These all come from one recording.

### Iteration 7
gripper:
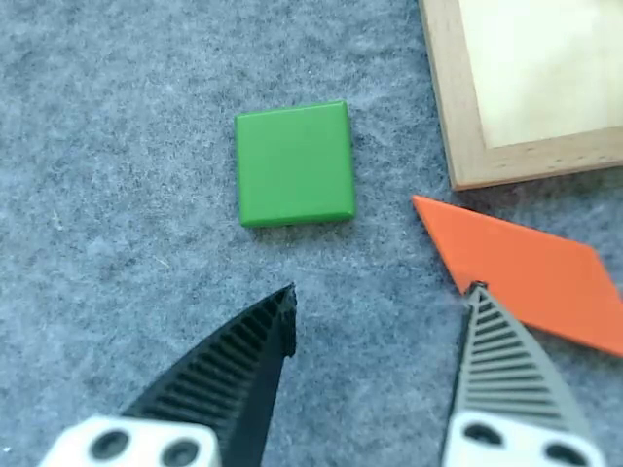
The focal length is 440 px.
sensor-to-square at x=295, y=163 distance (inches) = 5.1
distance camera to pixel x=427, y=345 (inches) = 5.0
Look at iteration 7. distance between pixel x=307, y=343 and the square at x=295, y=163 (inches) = 2.1

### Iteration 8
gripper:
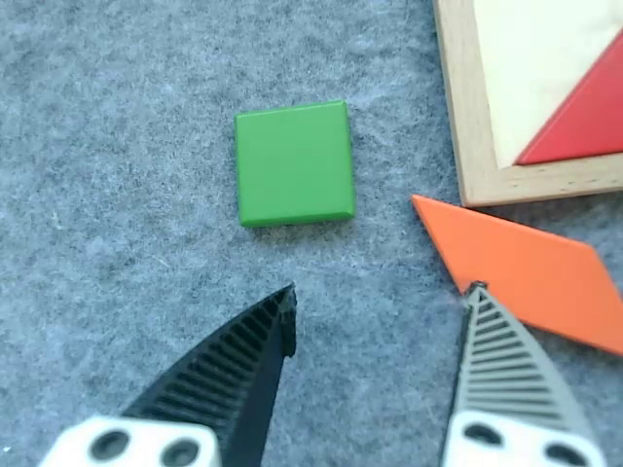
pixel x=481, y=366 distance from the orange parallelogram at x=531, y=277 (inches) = 1.3
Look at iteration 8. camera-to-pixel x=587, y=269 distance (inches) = 4.5
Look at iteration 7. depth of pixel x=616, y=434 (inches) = 4.7
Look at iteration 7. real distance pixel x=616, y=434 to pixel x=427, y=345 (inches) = 2.2
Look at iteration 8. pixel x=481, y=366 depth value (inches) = 3.8
